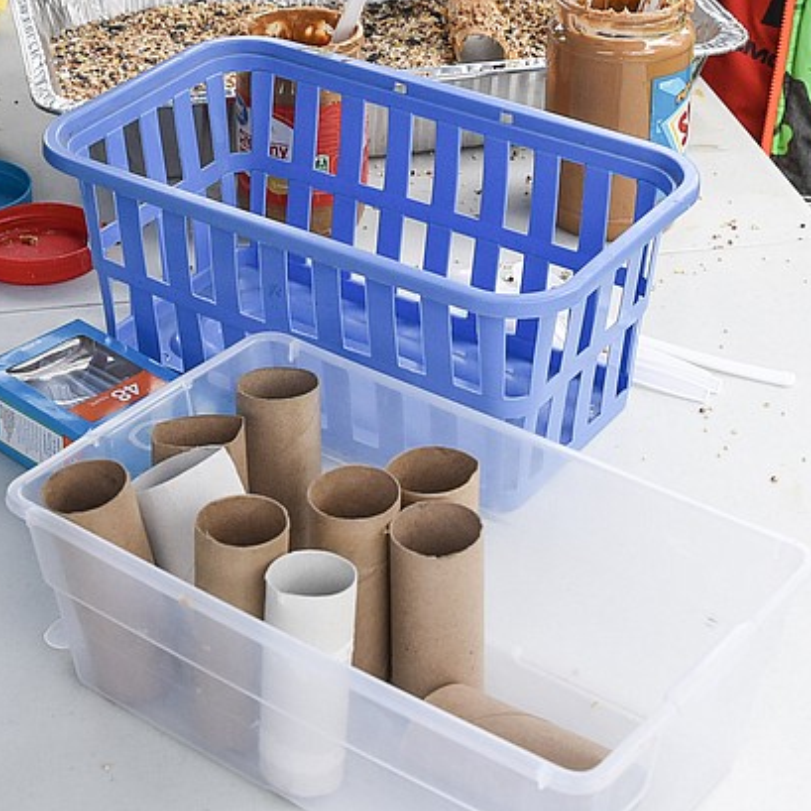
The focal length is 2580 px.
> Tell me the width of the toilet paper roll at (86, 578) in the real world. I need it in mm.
About 40 millimetres
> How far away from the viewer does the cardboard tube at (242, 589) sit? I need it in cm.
About 105.2 centimetres
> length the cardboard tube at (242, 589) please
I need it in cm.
About 10.6 centimetres
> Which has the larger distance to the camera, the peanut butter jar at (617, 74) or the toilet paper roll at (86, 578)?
The peanut butter jar
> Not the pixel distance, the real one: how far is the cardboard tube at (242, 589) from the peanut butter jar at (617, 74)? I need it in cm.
About 50.9 centimetres
